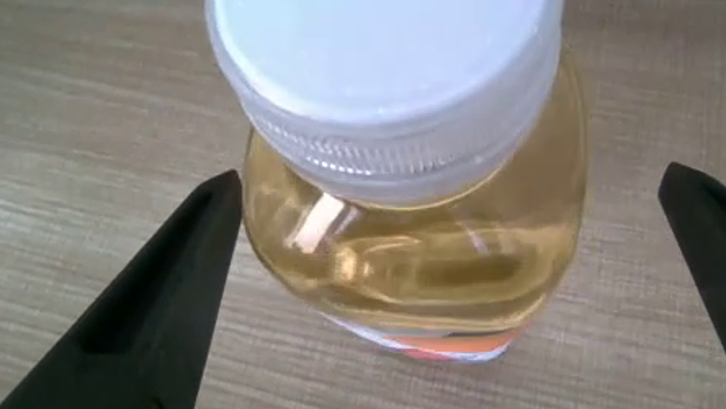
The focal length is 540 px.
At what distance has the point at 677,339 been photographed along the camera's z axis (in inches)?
7.85

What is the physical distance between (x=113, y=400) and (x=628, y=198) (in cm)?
21.8

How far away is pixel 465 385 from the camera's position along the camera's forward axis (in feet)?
0.680

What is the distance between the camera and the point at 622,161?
233mm

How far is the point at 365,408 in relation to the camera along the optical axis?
0.211 metres

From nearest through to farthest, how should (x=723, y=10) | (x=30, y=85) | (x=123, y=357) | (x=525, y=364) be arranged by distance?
(x=123, y=357) < (x=525, y=364) < (x=723, y=10) < (x=30, y=85)

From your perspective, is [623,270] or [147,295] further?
[623,270]

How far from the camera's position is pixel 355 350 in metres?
0.221

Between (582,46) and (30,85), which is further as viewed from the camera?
(30,85)

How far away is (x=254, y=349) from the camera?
9.01 inches

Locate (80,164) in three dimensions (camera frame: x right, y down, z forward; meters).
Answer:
(-0.145, -0.021, 0.286)

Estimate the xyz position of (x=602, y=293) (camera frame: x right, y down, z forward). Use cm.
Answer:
(9.8, 3.7, 21.2)

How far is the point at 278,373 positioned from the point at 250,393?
0.044 feet

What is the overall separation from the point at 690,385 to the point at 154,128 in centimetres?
27.5

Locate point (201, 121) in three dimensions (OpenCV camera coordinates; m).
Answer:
(-0.083, -0.043, 0.284)

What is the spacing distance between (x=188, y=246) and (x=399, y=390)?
5.58 inches

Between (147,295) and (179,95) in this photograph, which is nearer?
(147,295)

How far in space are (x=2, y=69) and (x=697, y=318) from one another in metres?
0.388

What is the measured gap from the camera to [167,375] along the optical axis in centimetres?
7.9

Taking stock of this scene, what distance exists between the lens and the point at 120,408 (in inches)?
2.60

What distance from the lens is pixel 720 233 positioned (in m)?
0.090

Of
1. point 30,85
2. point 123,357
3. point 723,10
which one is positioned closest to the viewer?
point 123,357

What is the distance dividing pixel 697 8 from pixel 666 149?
85 millimetres
